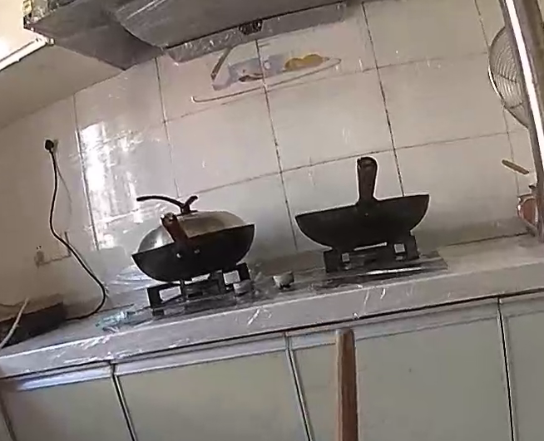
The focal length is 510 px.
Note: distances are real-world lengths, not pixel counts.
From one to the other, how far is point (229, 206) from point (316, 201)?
0.838 feet

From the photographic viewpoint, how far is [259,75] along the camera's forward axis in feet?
4.863

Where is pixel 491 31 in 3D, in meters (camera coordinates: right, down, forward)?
(0.597, -0.581, 1.319)

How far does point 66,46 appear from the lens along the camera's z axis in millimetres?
1266

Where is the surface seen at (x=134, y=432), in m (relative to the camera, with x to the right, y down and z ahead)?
(-0.307, 0.435, 1.000)

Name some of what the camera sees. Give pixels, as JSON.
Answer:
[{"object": "thin light stick", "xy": [348, 423]}]

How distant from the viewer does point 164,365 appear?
975 millimetres

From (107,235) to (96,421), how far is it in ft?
2.348

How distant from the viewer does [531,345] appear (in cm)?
80.4

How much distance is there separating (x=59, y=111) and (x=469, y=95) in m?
1.301

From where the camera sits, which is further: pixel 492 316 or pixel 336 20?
pixel 336 20

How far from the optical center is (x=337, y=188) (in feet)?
4.721

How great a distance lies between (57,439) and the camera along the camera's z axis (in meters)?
1.054

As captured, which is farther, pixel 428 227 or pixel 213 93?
pixel 213 93

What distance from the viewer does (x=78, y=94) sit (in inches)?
63.88

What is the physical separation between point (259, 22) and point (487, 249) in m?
0.914

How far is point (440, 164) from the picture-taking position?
1367mm
